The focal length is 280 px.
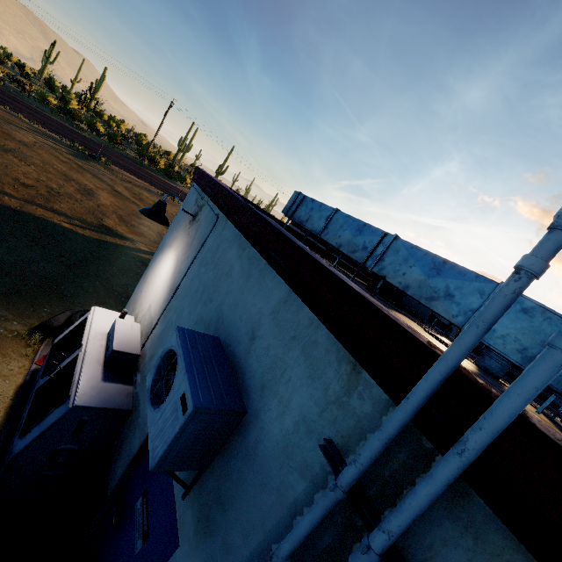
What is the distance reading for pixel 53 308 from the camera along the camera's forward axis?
634 cm

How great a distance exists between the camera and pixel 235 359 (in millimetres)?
2176

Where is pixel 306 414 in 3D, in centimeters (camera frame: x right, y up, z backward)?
(13, -71, -150)

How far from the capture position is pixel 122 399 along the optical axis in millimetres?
3402

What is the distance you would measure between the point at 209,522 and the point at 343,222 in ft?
9.65

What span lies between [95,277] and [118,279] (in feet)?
2.23

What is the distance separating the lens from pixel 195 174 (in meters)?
5.09

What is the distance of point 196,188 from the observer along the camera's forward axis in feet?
16.5

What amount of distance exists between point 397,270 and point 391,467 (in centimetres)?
178

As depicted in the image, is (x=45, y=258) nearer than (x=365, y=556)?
No

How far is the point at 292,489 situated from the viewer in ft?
4.59

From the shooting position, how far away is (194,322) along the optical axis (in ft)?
9.83

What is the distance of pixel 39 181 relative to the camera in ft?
40.4

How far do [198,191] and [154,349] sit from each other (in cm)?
266

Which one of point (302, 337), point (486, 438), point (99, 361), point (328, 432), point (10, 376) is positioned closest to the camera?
point (486, 438)

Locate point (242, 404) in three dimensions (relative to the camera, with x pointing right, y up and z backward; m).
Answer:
(-0.25, -0.80, -1.82)

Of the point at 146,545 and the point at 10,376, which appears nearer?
the point at 146,545

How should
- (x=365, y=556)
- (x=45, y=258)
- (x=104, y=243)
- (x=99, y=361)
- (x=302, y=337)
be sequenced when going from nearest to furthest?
(x=365, y=556), (x=302, y=337), (x=99, y=361), (x=45, y=258), (x=104, y=243)

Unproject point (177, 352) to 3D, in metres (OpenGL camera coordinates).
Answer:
(-0.73, -0.51, -1.99)

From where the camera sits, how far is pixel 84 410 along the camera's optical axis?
121 inches

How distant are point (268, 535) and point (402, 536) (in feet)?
2.42

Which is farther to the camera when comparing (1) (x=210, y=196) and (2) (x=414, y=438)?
(1) (x=210, y=196)

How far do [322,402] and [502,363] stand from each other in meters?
4.64
